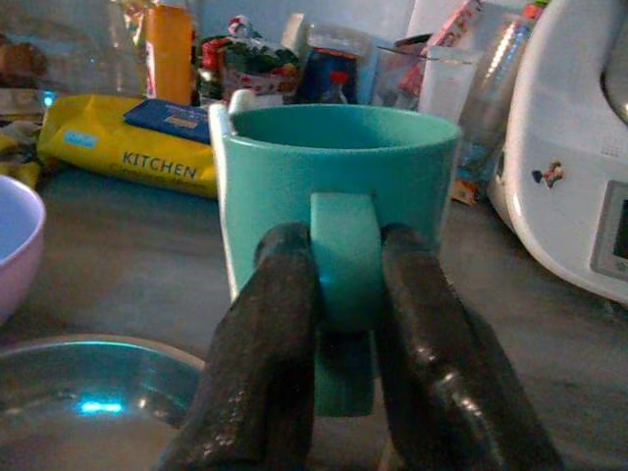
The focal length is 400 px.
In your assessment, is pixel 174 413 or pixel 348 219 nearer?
pixel 348 219

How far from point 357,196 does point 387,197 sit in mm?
10

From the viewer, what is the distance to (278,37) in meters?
0.59

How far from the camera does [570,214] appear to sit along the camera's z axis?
12.53 inches

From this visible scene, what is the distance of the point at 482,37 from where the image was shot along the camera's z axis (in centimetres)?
50.5

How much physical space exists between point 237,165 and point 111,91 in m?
0.60

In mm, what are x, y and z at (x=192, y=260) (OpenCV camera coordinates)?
(-86, 21, 279)

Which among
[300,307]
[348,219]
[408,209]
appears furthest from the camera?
[408,209]

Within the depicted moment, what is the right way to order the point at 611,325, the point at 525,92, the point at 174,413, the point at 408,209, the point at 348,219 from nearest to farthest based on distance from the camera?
the point at 348,219
the point at 408,209
the point at 174,413
the point at 611,325
the point at 525,92

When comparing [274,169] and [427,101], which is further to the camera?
[427,101]

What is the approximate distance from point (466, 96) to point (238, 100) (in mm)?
418

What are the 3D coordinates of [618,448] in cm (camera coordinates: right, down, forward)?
(15.7, 11.3, 20.3)

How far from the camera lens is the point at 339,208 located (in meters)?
0.09

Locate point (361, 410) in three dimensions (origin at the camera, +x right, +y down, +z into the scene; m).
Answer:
(0.011, 0.043, 0.093)

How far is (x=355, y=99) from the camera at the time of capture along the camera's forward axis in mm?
558

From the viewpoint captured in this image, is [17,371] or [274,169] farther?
[17,371]

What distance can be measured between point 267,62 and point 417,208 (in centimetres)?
42.9

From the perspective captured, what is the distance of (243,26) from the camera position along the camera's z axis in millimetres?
488

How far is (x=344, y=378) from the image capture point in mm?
87

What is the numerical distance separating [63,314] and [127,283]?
0.131 ft

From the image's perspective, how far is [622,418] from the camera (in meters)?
0.22

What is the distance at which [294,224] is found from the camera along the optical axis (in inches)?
3.71

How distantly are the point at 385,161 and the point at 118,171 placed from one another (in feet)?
0.98
